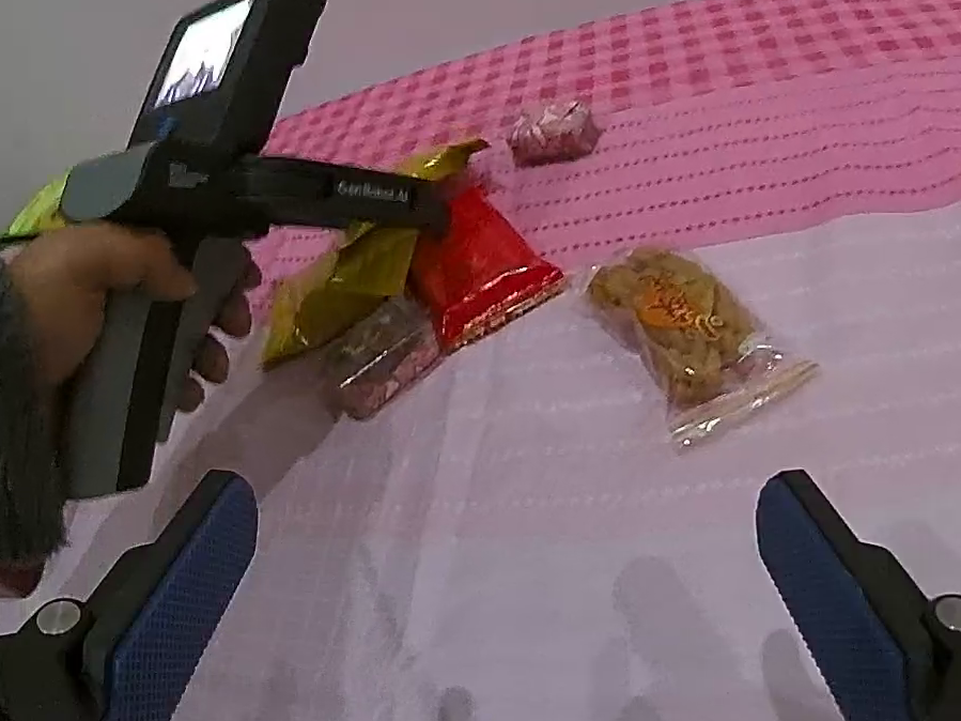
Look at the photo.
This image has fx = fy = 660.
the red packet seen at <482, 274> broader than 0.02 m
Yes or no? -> Yes
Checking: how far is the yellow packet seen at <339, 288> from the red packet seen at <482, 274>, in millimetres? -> 75 mm
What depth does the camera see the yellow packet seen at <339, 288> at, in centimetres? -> 32.1 cm
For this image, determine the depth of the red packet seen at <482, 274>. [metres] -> 0.302 m
